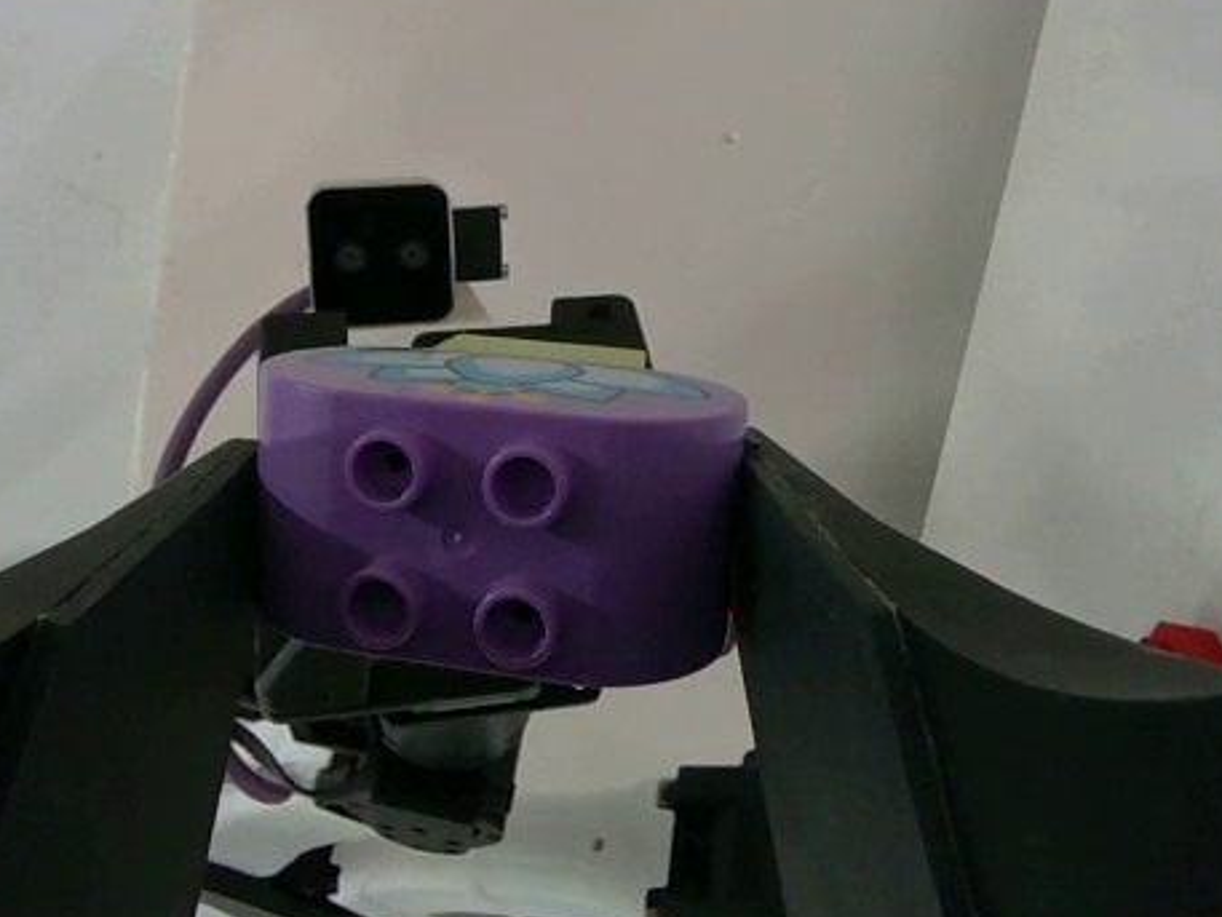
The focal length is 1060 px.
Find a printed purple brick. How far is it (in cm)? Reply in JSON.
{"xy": [496, 514], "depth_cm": 11.5}
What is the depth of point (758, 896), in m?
0.422
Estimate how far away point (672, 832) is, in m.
0.458
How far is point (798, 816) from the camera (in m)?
0.105
